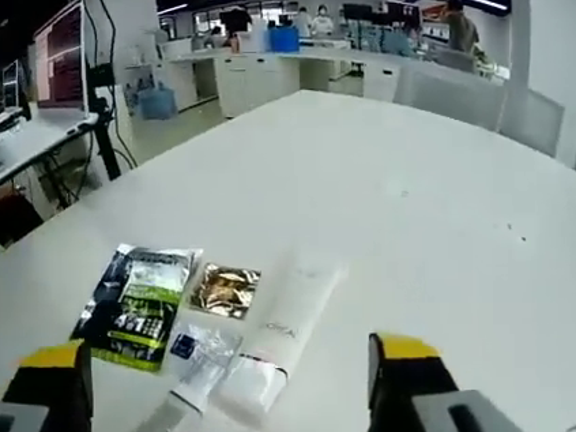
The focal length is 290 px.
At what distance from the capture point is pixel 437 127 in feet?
2.327

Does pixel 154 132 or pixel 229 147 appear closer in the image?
pixel 229 147

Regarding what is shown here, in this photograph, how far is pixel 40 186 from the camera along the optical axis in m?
1.268

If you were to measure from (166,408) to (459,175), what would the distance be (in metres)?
0.581

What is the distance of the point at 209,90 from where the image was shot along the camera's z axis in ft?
11.747

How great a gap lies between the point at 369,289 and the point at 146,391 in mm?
236

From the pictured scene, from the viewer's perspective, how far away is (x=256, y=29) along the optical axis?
2.365 metres

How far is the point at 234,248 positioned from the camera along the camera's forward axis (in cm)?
33.6

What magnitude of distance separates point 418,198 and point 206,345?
370 millimetres

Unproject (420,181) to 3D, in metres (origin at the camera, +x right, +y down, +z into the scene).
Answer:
(0.235, -0.058, 0.464)

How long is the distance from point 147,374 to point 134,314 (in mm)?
71

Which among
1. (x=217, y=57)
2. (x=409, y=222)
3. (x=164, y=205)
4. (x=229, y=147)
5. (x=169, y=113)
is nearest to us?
(x=409, y=222)

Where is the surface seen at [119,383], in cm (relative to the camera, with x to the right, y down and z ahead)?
(-14.0, 15.1, 18.7)

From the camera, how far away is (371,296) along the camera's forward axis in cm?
28.0

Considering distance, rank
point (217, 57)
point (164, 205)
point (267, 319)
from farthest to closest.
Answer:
point (217, 57)
point (164, 205)
point (267, 319)

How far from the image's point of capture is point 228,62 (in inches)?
100.20

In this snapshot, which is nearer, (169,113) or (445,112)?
(445,112)

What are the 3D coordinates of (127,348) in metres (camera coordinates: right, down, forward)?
(-0.144, 0.126, 0.215)

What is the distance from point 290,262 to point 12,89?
146.1cm

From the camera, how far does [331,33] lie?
4.462 m

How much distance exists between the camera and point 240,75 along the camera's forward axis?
2.571 m

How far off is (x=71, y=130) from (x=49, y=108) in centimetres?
22.5

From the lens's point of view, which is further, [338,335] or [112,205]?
[112,205]
